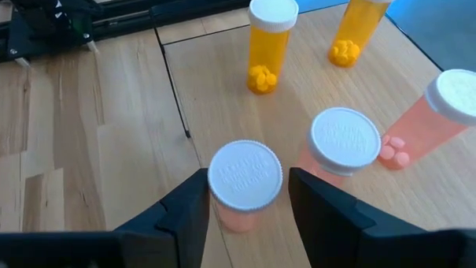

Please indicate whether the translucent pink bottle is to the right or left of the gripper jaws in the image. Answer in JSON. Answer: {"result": "right"}
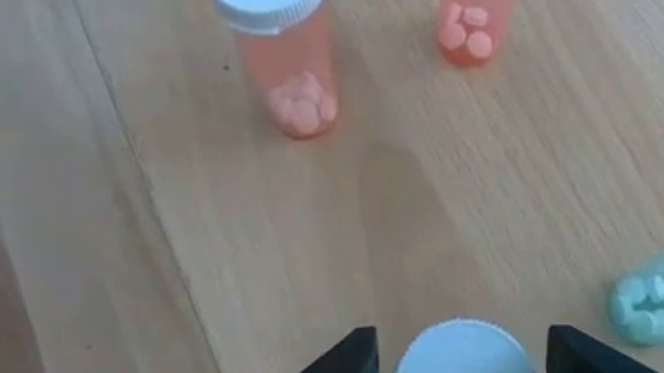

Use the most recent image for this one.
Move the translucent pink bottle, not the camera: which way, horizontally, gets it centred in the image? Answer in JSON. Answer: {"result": "left"}
